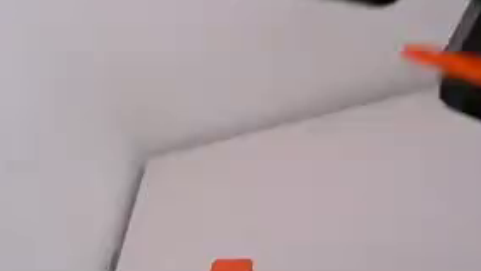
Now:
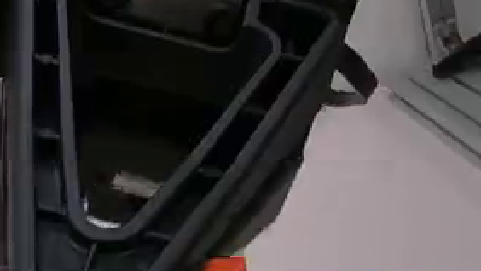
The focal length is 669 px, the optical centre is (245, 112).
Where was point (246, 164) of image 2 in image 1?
moved
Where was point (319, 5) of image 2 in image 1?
moved
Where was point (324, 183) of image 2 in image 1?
out of view
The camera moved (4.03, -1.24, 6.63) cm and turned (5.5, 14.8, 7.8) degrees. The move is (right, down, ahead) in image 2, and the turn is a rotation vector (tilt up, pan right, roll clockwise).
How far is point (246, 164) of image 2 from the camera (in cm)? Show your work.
In image 1: it moved, so can't triangulate
Depth by eye ≈ 10.4 cm
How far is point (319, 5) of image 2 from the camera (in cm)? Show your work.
In image 1: it moved, so can't triangulate
Depth by eye ≈ 13.2 cm
